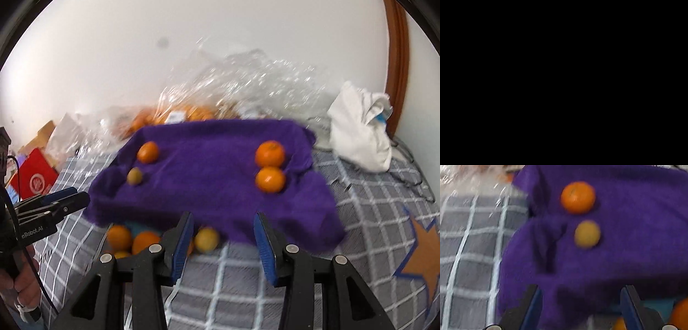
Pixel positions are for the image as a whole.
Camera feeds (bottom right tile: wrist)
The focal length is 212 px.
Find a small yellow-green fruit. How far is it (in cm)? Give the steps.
Pixel: (587, 233)
Edges: (585, 248), (590, 220)
Span in pixels = √((590 - 585)² + (248 - 220)²) = 28 px
Real span ≈ 2.9 cm
Distance from the camera = focal length × real span / span in pixels = 212 × 2.9 / 28 = 22.0 cm
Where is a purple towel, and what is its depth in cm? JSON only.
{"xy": [636, 239], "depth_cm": 24.7}
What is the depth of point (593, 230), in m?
0.216
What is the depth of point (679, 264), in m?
0.228
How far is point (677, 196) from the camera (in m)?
0.335
